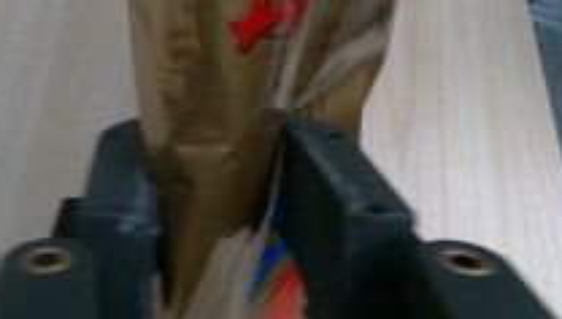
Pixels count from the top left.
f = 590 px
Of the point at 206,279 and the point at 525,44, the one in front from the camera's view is the point at 206,279.
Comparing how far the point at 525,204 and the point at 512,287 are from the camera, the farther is the point at 525,204.
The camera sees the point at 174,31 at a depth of 0.070m.
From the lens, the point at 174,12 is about 0.069m away.
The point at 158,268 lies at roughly 0.081m from the camera.
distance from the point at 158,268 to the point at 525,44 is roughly 0.230m
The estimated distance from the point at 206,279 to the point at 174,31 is 0.037m.
